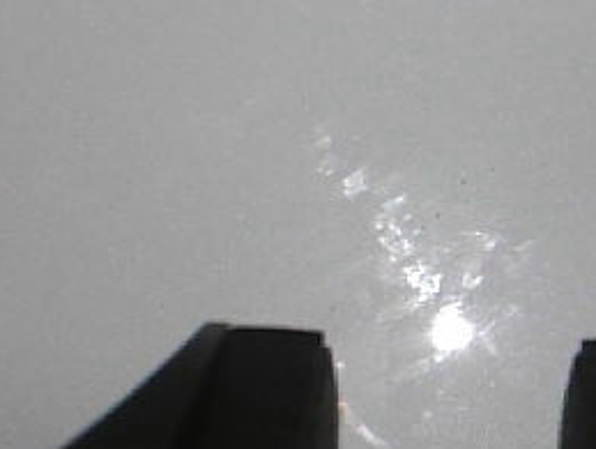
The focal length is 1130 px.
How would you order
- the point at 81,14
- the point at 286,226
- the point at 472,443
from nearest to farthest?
the point at 472,443, the point at 286,226, the point at 81,14

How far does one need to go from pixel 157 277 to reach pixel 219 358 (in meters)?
0.31

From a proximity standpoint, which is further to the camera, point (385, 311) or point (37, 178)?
point (37, 178)

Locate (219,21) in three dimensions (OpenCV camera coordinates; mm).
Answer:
(-34, -89, 499)

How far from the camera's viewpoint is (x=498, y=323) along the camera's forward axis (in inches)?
15.10

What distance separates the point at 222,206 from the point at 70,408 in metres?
0.09

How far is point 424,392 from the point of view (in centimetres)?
37.4

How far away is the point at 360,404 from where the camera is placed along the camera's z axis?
0.38m

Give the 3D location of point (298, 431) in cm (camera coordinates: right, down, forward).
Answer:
(0.0, 1.8, 10.1)

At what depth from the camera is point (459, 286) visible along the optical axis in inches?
15.56

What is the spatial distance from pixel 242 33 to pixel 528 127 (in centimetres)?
13.6

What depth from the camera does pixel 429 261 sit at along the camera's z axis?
1.324ft

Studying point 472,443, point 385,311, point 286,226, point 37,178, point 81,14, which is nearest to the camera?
point 472,443

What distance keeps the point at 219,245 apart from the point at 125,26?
13.3cm

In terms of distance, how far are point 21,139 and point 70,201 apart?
4.3 cm

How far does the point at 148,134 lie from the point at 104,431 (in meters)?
0.37

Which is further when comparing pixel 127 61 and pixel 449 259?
pixel 127 61

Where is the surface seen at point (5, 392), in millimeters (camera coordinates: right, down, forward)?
(-97, 56, 406)

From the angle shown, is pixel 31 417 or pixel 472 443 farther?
pixel 31 417

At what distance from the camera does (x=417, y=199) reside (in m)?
0.42

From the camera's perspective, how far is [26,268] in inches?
17.18

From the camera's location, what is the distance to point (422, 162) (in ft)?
1.41

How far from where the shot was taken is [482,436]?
0.36 meters
